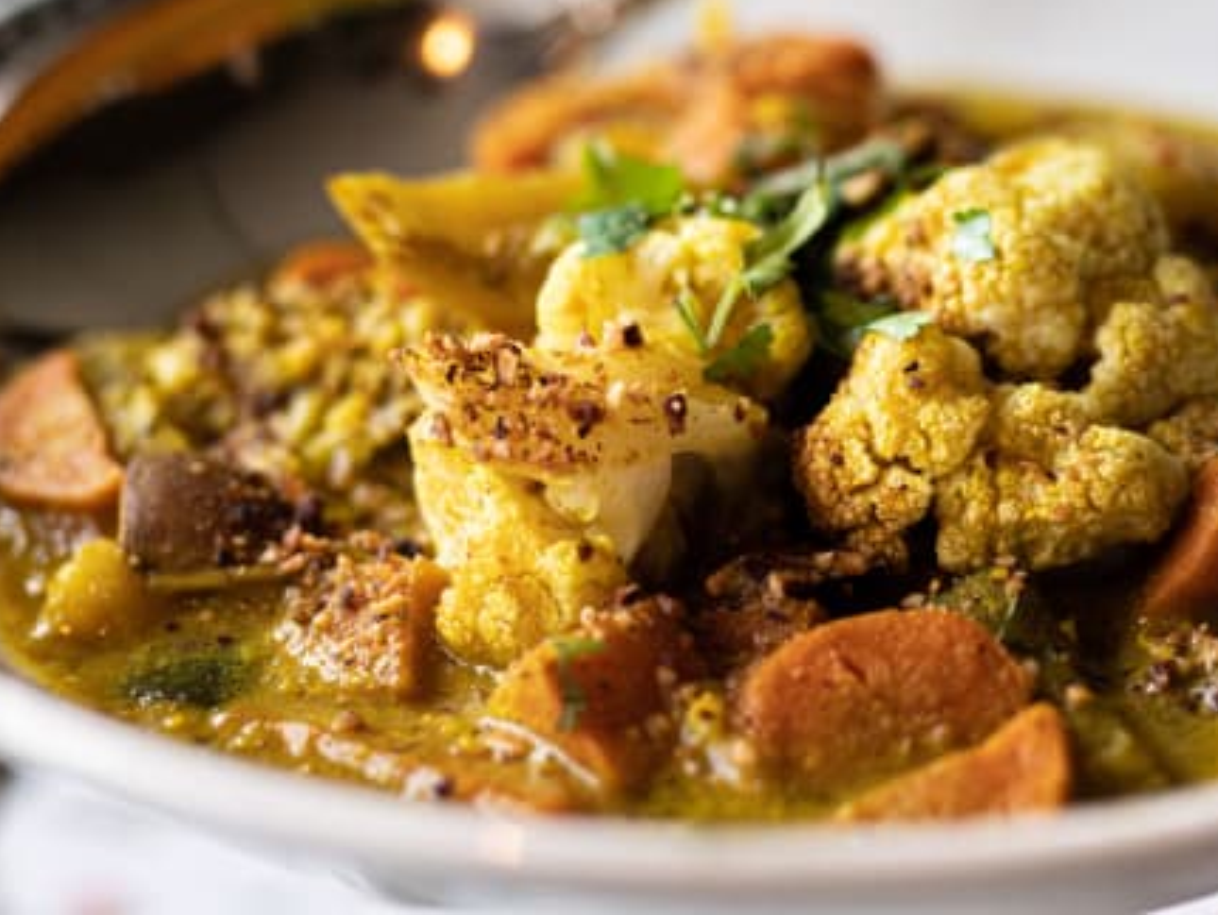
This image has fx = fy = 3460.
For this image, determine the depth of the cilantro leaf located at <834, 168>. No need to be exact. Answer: 0.44m from the camera.
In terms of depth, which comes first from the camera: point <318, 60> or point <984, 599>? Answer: Point <984, 599>.
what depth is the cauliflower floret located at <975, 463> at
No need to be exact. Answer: 0.39m.
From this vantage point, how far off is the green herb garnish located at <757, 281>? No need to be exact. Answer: Looks like 0.40m.
